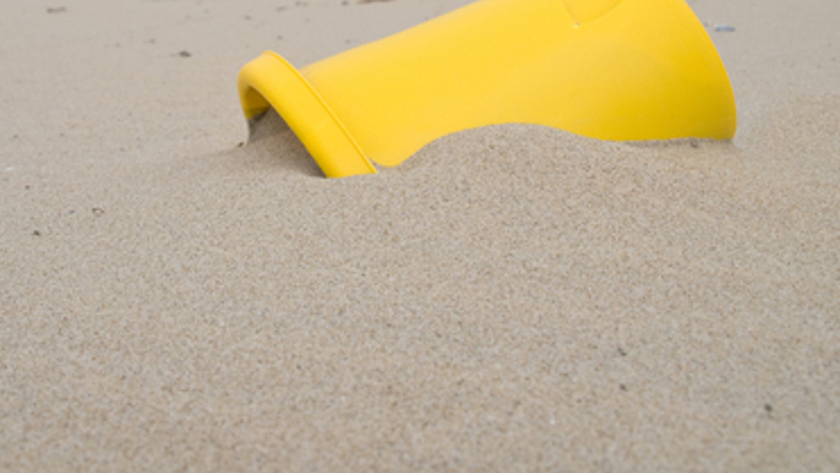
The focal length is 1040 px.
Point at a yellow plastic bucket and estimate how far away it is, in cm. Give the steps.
Pixel: (510, 73)
Edges: (243, 105), (714, 50)
Apparent size = √((714 - 243)² + (105 - 50)²) = 474 px
Real size ≈ 32.0 cm
Depth = focal length · real size / apparent size = 1040 · 32.0 / 474 = 70.2 cm
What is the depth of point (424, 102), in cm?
69.4
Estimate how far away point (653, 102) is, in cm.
70.0
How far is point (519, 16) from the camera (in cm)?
72.5
